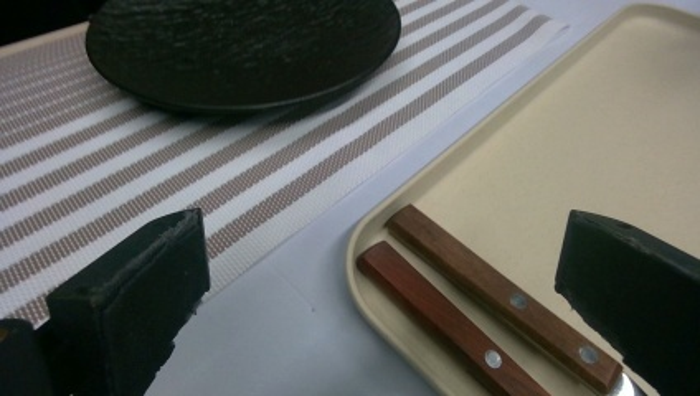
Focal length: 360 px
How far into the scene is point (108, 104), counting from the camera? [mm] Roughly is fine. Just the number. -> 220
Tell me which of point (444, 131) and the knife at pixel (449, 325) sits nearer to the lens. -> knife at pixel (449, 325)
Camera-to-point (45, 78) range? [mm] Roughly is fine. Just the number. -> 232
